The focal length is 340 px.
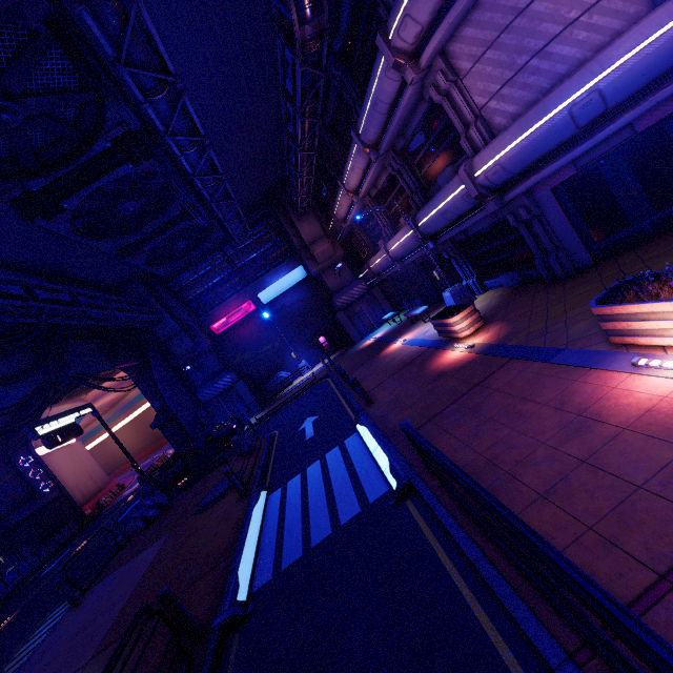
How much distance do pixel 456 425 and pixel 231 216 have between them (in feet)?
49.8

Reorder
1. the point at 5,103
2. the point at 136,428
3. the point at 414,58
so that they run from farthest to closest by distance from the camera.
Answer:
the point at 136,428 → the point at 414,58 → the point at 5,103

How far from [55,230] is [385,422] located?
13.6 meters

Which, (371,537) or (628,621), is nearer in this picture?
(628,621)

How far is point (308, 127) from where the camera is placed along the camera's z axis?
14.0 meters

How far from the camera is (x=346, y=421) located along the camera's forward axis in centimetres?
1192

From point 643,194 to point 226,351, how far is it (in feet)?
89.1

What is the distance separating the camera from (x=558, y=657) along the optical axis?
2.75m

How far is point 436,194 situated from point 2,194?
45.8ft

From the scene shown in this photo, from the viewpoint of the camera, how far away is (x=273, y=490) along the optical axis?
406 inches

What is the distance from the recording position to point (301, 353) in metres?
29.7

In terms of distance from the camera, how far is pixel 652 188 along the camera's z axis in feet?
29.1

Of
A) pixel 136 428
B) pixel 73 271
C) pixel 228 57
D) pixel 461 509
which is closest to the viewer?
pixel 461 509

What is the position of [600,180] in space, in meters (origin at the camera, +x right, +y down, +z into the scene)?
(7.32, -4.32, 9.31)

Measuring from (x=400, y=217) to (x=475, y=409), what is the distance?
14584 millimetres

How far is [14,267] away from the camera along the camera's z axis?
14.7 meters

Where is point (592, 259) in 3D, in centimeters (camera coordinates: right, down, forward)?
(770, -233, 1012)

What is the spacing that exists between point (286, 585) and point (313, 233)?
908 inches

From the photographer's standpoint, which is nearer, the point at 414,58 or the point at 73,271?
the point at 414,58

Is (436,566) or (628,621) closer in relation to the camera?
(628,621)

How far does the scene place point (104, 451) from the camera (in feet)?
220

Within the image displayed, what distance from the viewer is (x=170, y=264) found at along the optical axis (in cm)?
2186

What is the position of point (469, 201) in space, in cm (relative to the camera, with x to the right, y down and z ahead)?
(446, -453, 1128)
